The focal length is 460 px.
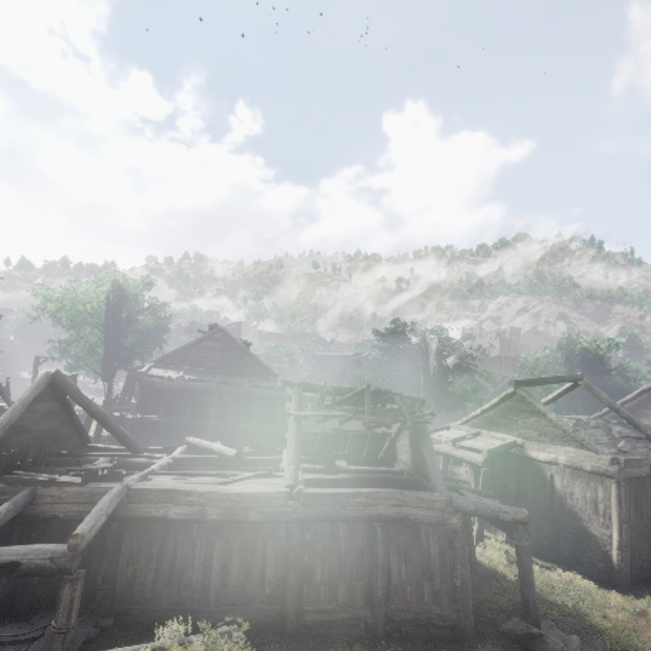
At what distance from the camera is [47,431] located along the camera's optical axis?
58.7 feet

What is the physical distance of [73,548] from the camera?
10284 millimetres

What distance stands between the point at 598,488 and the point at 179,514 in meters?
16.1

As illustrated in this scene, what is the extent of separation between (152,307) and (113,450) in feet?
80.1

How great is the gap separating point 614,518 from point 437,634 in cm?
959

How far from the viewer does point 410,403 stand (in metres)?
16.4

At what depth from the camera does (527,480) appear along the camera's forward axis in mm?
21013

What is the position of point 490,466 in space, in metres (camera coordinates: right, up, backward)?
(8.50, -7.25, -23.01)

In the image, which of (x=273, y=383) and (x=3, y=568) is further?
(x=273, y=383)

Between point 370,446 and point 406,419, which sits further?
point 370,446

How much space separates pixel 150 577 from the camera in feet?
40.5

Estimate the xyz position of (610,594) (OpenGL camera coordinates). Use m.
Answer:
(10.33, -9.76, -16.04)

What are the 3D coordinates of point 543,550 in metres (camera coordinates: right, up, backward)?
(9.71, -10.02, -19.85)

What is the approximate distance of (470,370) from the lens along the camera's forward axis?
36234 mm

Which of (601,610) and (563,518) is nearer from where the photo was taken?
(601,610)

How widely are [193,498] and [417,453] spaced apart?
316 inches

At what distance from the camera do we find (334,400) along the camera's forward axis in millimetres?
17524

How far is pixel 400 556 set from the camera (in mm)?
12934

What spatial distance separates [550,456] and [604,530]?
3455 mm

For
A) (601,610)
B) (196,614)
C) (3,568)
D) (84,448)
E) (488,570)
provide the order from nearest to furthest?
1. (3,568)
2. (196,614)
3. (601,610)
4. (488,570)
5. (84,448)

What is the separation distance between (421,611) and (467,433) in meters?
12.0

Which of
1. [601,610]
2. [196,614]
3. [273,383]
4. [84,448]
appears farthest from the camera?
[273,383]

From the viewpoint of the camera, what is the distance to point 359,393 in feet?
54.2
